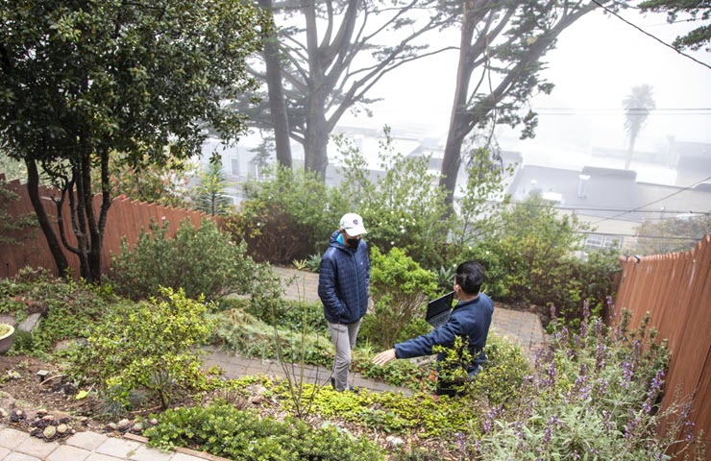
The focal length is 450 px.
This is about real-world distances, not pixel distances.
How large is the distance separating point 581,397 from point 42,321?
4978mm

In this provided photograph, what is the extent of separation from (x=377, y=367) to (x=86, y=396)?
2.68 metres

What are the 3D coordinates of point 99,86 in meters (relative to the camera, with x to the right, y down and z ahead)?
(-2.48, -1.39, 4.39)

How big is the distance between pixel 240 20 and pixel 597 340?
195 inches

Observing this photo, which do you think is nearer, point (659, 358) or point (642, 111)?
point (659, 358)

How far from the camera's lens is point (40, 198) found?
223 inches

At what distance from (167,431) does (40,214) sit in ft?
13.1

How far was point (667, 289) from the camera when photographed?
158 inches

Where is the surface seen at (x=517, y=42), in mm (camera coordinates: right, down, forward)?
(5224, -6061, 14633)

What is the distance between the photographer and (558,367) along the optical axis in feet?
11.0

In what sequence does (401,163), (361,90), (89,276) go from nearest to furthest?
1. (89,276)
2. (401,163)
3. (361,90)

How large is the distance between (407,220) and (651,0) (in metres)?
5.09

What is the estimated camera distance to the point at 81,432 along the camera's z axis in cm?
288

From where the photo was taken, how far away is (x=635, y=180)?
17875 mm

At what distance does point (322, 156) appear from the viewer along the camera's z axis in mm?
18016

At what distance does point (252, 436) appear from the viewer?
2.88 metres

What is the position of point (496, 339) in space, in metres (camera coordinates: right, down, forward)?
(1.67, 1.30, 5.39)

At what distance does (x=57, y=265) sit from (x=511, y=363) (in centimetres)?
575

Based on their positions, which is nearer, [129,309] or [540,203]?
[129,309]

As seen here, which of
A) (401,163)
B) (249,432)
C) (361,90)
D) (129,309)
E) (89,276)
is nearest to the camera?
(249,432)

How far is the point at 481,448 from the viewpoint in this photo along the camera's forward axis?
103 inches

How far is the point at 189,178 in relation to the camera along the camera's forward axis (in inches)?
394

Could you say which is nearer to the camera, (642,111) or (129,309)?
(129,309)
